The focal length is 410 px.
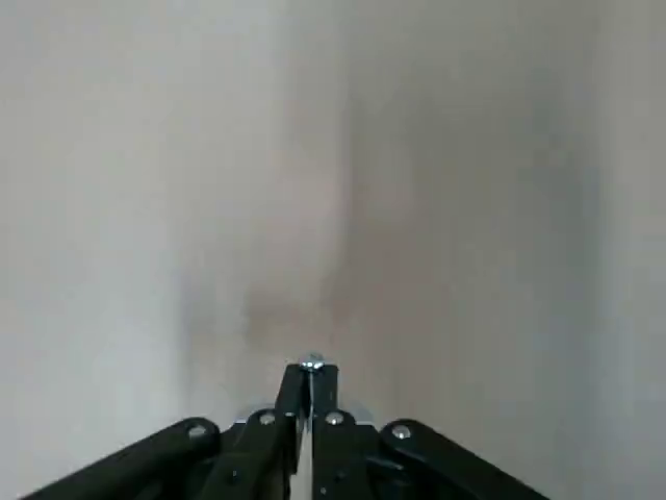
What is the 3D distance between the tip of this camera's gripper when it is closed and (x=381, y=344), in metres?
0.065

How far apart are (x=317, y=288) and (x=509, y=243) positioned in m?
0.103

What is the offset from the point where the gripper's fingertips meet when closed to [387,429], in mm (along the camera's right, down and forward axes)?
(22, -4, -49)

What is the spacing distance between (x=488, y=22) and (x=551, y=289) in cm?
14.2

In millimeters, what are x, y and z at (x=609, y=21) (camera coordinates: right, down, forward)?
(142, -121, 207)

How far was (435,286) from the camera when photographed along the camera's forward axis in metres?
0.211

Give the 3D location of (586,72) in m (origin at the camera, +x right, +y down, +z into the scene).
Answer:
(0.131, -0.095, 0.208)

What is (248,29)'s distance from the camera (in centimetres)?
20.1

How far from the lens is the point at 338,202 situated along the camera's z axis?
207 millimetres

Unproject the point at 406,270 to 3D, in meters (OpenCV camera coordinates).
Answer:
(0.037, 0.008, 0.210)

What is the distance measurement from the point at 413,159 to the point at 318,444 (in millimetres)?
152

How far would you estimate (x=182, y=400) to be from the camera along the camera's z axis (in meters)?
0.210

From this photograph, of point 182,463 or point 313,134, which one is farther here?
point 313,134

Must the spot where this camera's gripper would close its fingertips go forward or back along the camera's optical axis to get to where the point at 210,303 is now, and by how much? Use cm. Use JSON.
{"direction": "forward", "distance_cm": 5.2}

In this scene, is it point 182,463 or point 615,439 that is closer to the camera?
point 182,463

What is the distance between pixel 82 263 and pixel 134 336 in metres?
0.046

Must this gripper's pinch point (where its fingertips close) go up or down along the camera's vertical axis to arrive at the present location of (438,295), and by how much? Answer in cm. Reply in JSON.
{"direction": "up", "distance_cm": 3.0}

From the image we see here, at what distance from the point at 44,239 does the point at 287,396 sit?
0.162 m

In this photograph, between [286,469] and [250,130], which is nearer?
[286,469]

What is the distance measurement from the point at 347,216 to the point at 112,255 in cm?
12.1

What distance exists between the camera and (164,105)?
20.2 centimetres

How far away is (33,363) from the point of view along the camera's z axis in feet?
0.677

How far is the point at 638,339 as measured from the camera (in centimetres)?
21.6

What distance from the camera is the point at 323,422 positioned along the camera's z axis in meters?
0.108

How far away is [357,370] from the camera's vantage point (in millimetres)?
212
